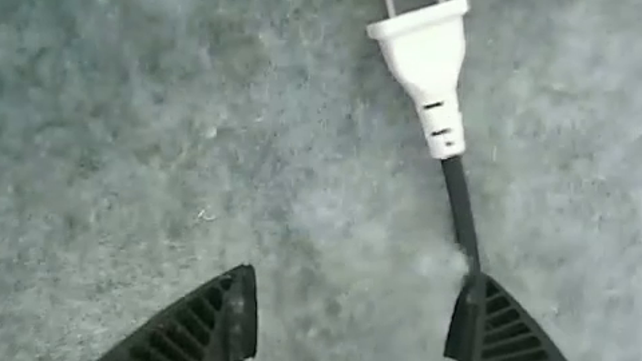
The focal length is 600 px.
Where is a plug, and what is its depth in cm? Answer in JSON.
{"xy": [423, 46], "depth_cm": 14.6}
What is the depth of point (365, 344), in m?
0.18
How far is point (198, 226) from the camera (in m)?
0.16
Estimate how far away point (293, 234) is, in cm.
16.5
